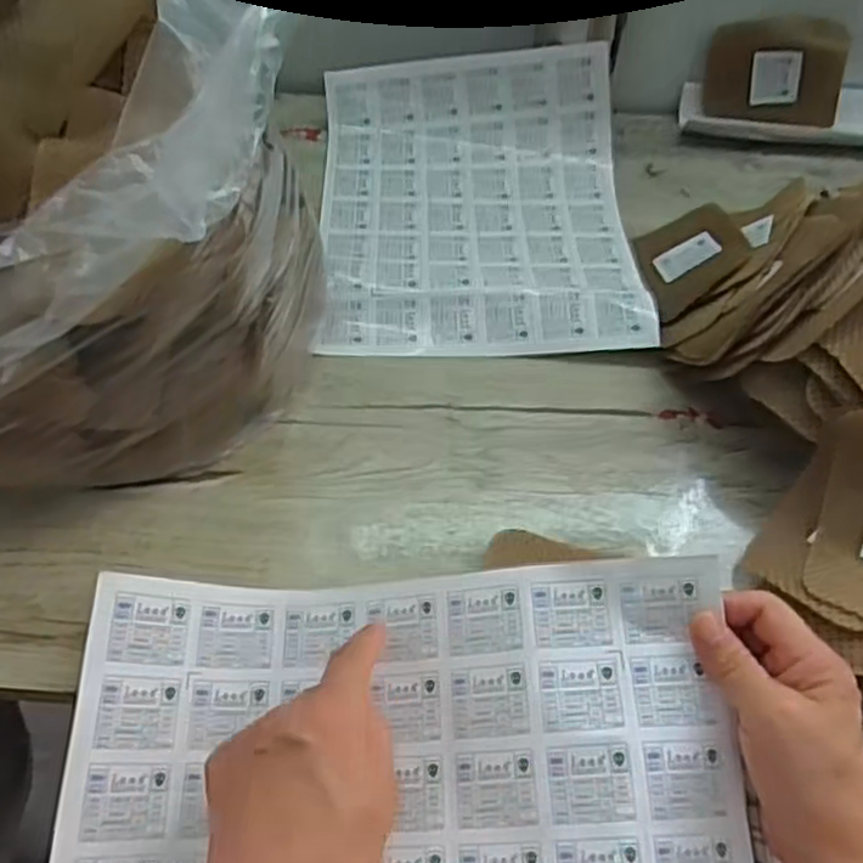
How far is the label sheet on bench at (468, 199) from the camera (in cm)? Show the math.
Edges: (318, 334), (660, 334)
Actual size ~ 27.6 cm
Apparent size = 660 - 318 = 342 px
Focal length ~ 830 px
Distance from the camera = focal length * actual size / apparent size = 830 * 27.6 / 342 = 67.0 cm
